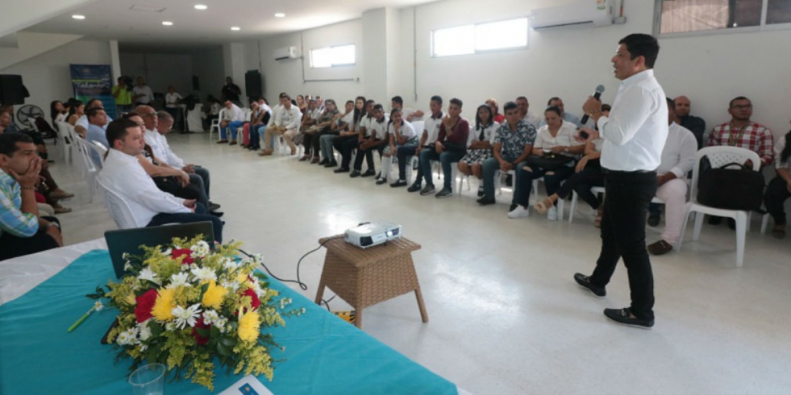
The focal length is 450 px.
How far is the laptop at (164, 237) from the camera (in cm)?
155.5
